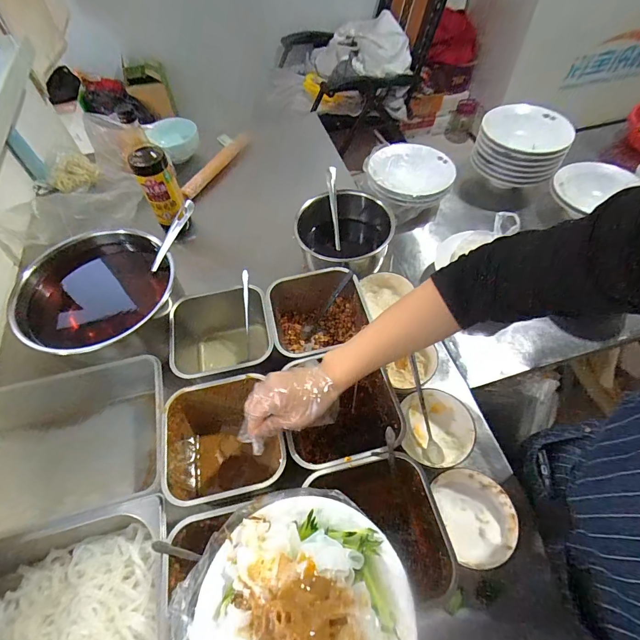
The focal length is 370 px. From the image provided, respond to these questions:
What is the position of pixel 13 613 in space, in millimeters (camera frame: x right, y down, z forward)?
(-381, 364, 456)

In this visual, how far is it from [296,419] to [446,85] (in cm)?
252.8

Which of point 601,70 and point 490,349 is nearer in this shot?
point 490,349

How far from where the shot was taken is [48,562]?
1.580 feet

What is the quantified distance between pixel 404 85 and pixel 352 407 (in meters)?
2.001

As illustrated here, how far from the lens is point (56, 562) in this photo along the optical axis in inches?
18.82

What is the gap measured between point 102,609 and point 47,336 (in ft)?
1.396

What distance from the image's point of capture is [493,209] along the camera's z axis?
876mm

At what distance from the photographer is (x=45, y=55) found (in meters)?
1.379

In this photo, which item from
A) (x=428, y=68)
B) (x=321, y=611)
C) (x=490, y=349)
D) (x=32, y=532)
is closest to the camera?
(x=321, y=611)

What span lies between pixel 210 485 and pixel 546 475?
1.485 ft

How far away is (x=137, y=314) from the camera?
2.265ft

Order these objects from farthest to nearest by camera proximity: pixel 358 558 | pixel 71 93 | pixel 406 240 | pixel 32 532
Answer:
1. pixel 71 93
2. pixel 406 240
3. pixel 32 532
4. pixel 358 558

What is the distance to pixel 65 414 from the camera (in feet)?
2.067

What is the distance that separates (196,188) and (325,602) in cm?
91.0

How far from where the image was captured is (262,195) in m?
1.056

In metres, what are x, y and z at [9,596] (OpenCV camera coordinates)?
(-0.399, 0.355, 0.472)

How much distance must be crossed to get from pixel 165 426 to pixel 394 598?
34.7cm

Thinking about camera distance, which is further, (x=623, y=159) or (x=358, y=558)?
(x=623, y=159)

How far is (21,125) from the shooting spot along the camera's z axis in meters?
0.934

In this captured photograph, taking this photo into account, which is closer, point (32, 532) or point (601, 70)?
point (32, 532)

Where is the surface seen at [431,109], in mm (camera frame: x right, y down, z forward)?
(705, -1327, 2319)

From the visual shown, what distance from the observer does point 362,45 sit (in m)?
1.995
